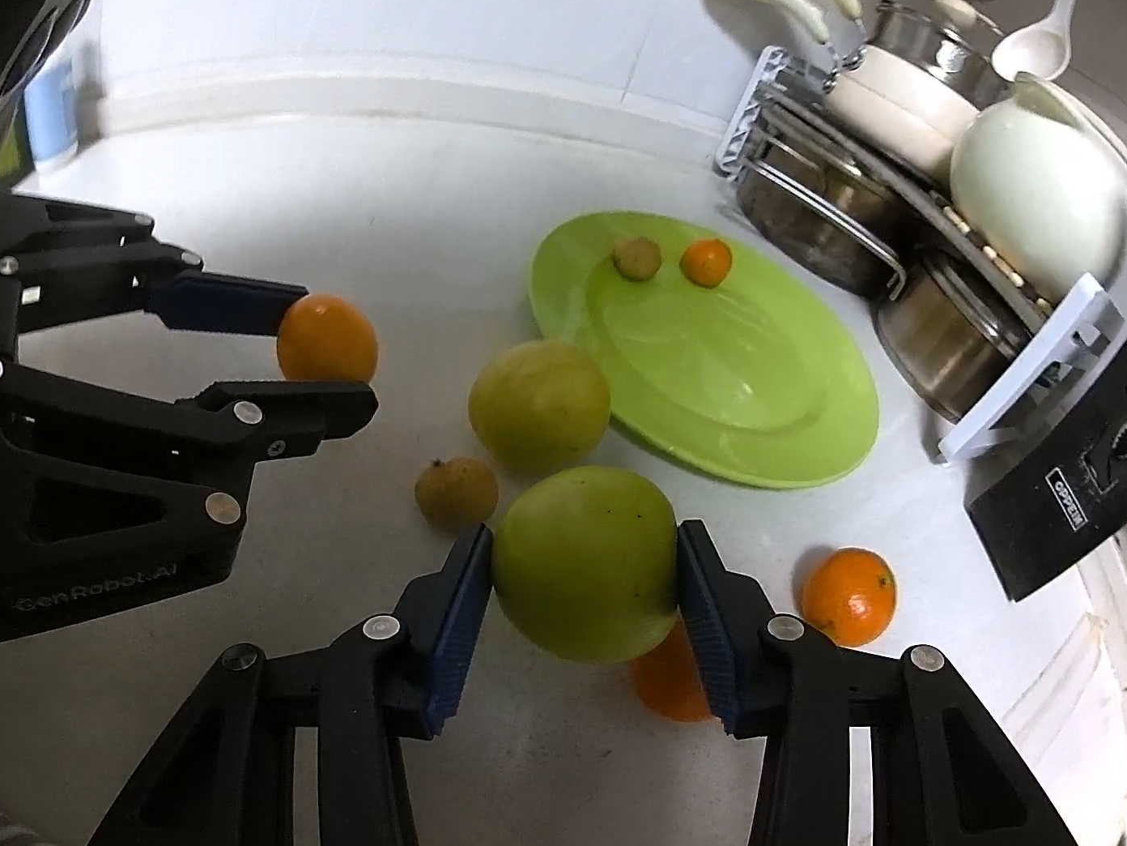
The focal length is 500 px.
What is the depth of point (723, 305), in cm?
31.5
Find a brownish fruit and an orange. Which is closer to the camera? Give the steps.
Brownish fruit: pixel (456, 492), depth: about 15.7 cm
Orange: pixel (669, 687), depth: about 12.7 cm
Compare the depths: 12.7 < 15.7
Closer to the camera: orange
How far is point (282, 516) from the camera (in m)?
0.152
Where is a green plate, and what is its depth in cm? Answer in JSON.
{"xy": [737, 408], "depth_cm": 25.2}
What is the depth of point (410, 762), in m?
0.113
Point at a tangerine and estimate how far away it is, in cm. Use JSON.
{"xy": [850, 596], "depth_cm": 16.2}
